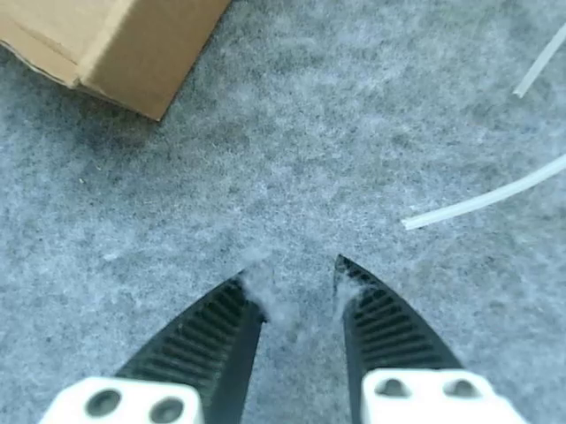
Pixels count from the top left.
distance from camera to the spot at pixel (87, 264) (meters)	0.147
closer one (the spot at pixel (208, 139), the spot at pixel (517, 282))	spot at pixel (517, 282)
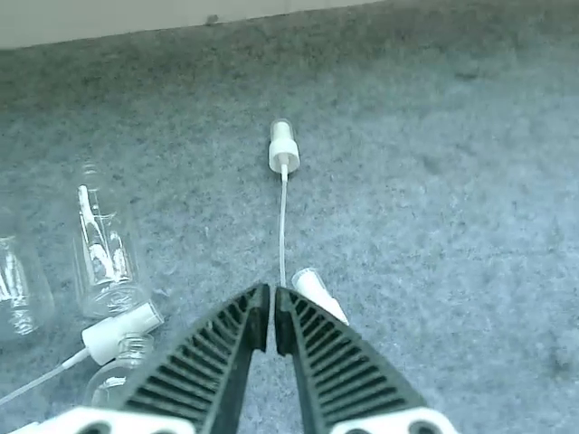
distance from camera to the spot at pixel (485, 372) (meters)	0.236
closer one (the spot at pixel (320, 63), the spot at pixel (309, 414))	spot at pixel (309, 414)
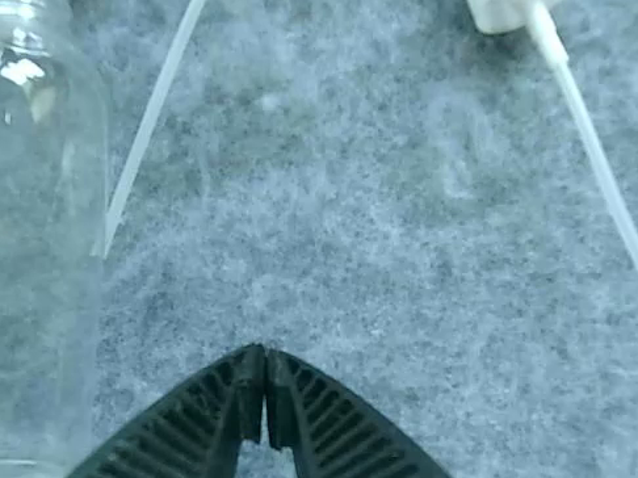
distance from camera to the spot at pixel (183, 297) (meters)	0.136
